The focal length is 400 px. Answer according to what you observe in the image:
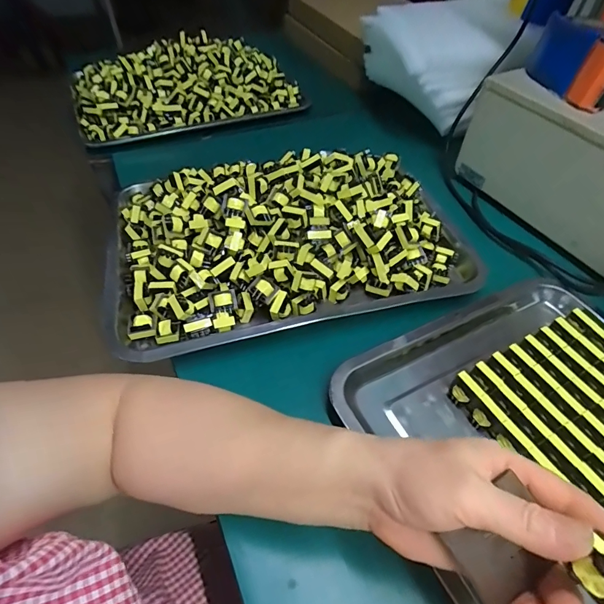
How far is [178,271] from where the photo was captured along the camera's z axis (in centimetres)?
38.8

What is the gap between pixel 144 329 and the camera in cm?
36.3

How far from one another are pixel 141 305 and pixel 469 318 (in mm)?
320

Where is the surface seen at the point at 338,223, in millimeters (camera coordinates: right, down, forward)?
(40, -86, 437)

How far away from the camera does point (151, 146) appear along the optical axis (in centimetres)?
61.7

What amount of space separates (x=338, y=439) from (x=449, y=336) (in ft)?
0.65

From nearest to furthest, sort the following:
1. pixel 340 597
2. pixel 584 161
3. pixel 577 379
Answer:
pixel 340 597 < pixel 577 379 < pixel 584 161

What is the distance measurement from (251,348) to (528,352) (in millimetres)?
250

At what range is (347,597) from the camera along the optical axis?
25.3 cm

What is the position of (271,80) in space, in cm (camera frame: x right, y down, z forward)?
(-5.3, -38.3, 68.9)

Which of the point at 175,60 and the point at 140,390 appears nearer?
the point at 140,390

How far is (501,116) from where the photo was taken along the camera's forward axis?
1.557 ft

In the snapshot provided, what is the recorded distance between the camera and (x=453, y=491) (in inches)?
7.42

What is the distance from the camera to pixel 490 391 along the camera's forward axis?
1.108 ft

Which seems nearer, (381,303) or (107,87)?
(381,303)

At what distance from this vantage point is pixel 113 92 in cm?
63.9

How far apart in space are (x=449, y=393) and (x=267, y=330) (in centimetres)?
16.8

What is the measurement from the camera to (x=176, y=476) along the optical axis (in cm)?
25.1

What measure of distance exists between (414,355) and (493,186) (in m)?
0.29

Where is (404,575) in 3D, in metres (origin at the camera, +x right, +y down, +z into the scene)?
(0.066, 0.176, 0.257)

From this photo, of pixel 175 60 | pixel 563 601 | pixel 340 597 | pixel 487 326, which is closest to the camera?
pixel 563 601

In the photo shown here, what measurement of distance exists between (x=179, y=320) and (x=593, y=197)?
0.47 meters

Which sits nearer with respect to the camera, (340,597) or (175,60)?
(340,597)
